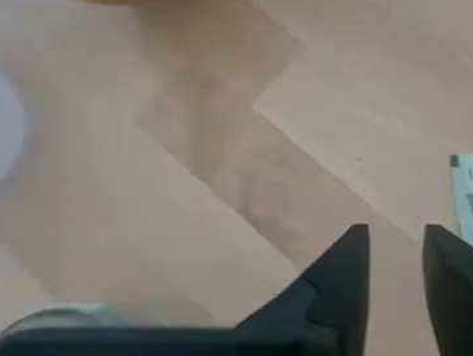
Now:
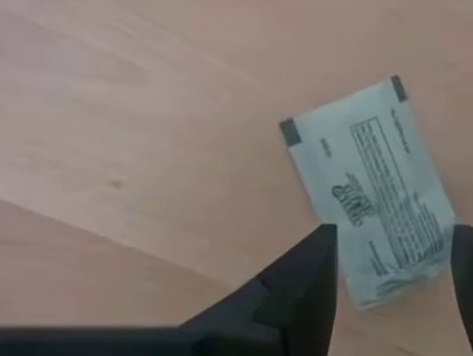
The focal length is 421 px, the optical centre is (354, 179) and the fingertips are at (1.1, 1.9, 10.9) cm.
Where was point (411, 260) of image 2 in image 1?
out of view
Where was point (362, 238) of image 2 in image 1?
out of view
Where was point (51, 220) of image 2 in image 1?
[323, 169]
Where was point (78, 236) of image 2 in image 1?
[333, 180]
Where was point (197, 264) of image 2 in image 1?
[388, 214]
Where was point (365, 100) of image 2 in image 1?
out of view
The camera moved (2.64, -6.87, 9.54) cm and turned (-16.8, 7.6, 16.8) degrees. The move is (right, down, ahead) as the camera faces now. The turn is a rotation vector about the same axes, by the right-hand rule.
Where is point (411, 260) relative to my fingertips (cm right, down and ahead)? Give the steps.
Same point in image 1: out of view, so can't triangulate
Estimated depth ≈ 11.4 cm
Right of the camera = (x - centre x) × depth / focal length = (411 - 354) × 11.4 / 421 = 1.5 cm
Down from the camera = (y - centre y) × depth / focal length = (260 - 179) × 11.4 / 421 = 2.2 cm
Offset = (right, down, depth) - fingertips = (1.5, 2.2, 11.4) - (1.1, 1.9, 10.9) = (0.4, 0.3, 0.5) cm
Between the fingers? yes
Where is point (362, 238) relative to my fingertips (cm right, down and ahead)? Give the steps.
Same point in image 1: out of view, so can't triangulate
Estimated depth ≈ 11.3 cm
Right of the camera = (x - centre x) × depth / focal length = (362 - 354) × 11.3 / 421 = 0.2 cm
Down from the camera = (y - centre y) × depth / focal length = (238 - 179) × 11.3 / 421 = 1.6 cm
Offset = (right, down, depth) - fingertips = (0.2, 1.6, 11.3) - (1.1, 1.9, 10.9) = (-0.9, -0.3, 0.4) cm
Between the fingers? yes
